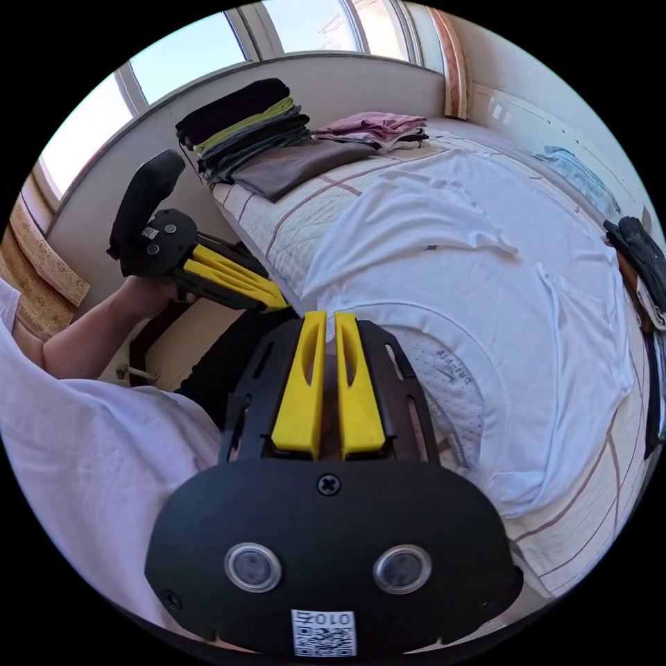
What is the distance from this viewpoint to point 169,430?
0.491 feet

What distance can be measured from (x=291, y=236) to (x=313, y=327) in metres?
0.213

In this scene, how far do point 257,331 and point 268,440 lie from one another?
11.42 inches

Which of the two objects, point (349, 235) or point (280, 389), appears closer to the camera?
point (280, 389)

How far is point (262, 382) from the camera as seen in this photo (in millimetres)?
77

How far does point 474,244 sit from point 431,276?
7.4cm

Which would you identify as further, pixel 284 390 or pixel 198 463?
pixel 198 463

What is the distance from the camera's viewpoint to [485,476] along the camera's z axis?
12.4 centimetres

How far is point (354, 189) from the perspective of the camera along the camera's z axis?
247mm

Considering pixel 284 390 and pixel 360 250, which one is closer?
pixel 284 390

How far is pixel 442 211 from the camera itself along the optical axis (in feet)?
0.613

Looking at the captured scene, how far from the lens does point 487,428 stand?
12.3 centimetres

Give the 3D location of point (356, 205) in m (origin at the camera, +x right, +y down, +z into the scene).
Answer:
(0.030, -0.175, 0.216)

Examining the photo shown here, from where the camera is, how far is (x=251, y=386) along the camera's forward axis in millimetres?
75

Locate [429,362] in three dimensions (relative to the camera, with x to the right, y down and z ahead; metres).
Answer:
(0.082, 0.019, 0.155)

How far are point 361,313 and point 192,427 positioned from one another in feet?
0.769

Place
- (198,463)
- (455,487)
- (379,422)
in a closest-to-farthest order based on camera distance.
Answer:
(455,487) < (379,422) < (198,463)

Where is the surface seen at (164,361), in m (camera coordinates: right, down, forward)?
(-1.081, 0.134, 0.959)

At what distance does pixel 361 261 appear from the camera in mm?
193

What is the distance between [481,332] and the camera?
0.139 m

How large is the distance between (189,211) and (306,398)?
1.145 meters

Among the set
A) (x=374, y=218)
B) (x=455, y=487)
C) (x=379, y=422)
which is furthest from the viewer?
(x=374, y=218)
